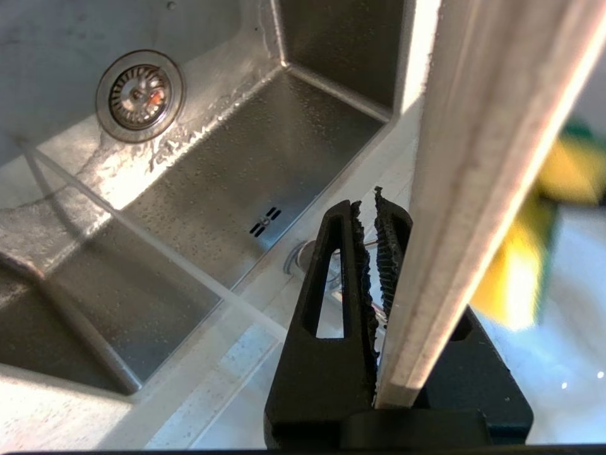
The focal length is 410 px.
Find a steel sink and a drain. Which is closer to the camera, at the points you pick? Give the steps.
Steel sink: pixel (240, 145), depth ≈ 60.1 cm
Drain: pixel (140, 95), depth ≈ 49.5 cm
Depths: 49.5 < 60.1
Answer: drain
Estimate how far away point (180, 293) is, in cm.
50.2
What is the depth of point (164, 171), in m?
0.58
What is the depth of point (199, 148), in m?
0.60
